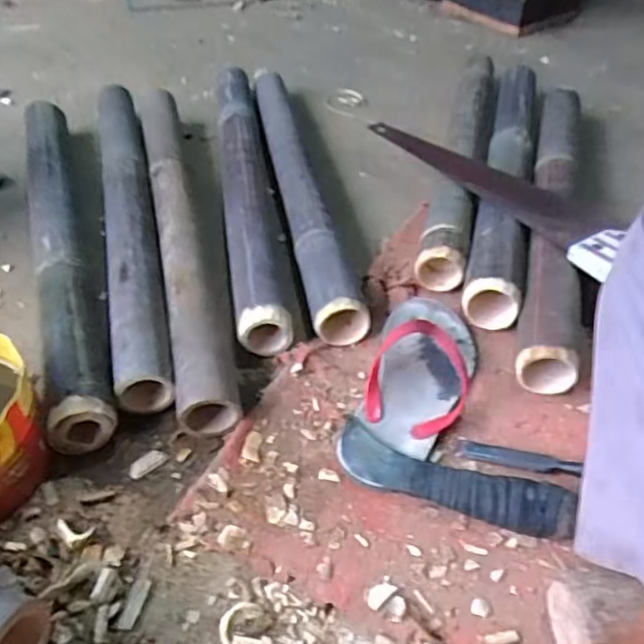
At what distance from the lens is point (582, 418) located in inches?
23.16

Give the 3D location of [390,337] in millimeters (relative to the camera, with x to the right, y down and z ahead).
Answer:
(67, 15, 610)

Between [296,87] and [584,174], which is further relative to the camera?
[296,87]

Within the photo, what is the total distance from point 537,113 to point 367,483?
0.677 metres

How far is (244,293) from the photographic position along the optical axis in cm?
66.6

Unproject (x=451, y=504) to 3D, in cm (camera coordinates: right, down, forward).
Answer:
(10.7, 15.1, 52.2)

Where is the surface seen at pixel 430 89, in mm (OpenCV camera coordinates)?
(177, -380, 1035)

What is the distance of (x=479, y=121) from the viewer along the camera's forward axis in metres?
0.949

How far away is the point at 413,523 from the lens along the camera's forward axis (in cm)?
52.5

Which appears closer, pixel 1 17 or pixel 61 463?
pixel 61 463

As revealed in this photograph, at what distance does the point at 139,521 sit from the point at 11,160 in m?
0.654

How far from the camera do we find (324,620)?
1.558ft

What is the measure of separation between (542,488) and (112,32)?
4.320 ft

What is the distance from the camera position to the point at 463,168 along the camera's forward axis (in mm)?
824

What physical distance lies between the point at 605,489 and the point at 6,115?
104.8cm

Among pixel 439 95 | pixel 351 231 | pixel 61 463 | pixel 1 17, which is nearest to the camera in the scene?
pixel 61 463

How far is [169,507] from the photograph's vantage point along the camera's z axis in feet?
1.771

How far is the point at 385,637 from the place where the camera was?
0.464 meters

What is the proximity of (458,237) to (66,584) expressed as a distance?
1.701 feet

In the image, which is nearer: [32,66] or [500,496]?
[500,496]

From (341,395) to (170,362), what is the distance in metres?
0.167

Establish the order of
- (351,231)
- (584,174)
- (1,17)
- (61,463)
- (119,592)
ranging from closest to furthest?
(119,592) < (61,463) < (351,231) < (584,174) < (1,17)

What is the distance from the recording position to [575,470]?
546 millimetres
